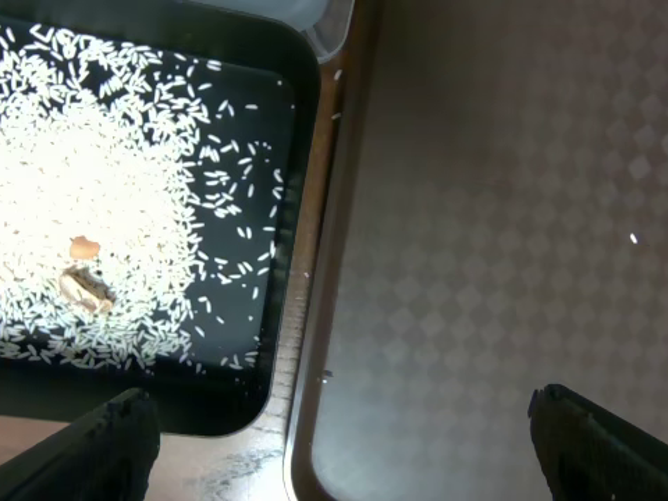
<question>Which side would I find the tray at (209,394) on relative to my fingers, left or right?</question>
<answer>left</answer>
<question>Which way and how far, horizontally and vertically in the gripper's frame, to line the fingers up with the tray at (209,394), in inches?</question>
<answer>2.7 left; 3.9 down</answer>
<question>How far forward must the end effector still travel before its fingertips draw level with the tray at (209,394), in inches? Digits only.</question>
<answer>4.2</answer>
